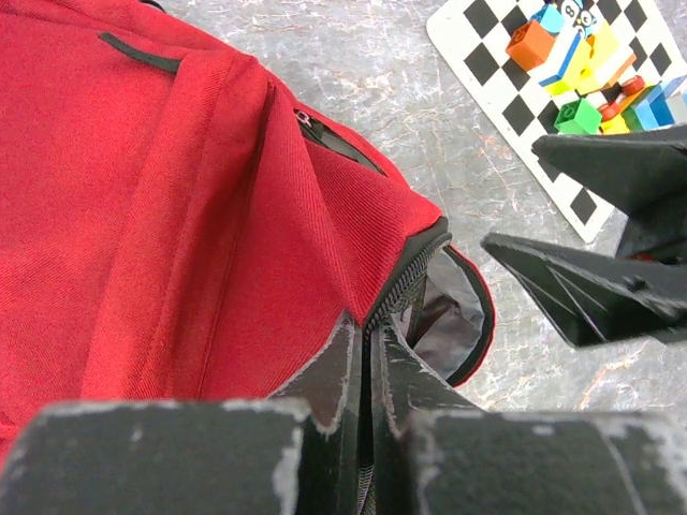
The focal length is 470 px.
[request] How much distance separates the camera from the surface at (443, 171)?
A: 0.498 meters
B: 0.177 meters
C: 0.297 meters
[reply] A: 0.498 meters
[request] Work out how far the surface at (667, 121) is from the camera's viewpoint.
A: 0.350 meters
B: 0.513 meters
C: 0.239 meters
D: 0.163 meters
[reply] B: 0.513 meters
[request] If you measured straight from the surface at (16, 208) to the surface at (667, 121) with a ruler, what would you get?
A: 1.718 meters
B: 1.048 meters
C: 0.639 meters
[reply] C: 0.639 meters
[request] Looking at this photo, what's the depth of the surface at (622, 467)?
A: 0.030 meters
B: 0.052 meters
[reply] A: 0.030 meters
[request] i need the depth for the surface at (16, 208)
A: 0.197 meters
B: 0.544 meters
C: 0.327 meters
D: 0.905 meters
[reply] C: 0.327 meters
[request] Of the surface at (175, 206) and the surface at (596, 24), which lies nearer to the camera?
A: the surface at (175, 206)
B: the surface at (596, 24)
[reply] A: the surface at (175, 206)
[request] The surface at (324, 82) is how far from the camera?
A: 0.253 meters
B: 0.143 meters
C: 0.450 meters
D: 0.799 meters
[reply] C: 0.450 meters
